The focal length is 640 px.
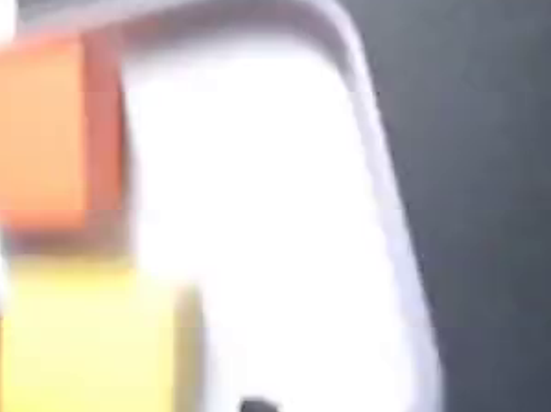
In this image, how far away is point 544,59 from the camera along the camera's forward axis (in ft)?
0.455

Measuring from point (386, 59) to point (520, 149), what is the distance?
0.032 meters

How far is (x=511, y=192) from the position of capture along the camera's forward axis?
0.139 metres

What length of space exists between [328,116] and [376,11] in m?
0.023

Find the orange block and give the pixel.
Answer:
[21, 133]

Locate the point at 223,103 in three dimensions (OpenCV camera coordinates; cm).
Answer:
(-1.1, -2.2, 13.7)

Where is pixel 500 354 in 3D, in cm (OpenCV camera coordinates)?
(4.3, 2.9, 14.0)

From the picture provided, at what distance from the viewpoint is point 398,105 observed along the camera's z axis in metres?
0.136

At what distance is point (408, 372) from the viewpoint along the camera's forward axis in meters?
0.141

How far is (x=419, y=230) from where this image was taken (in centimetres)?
13.8

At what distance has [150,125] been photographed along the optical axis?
0.449ft

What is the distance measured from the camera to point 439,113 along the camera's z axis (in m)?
0.137

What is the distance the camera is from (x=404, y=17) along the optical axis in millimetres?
136

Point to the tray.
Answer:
(362,168)
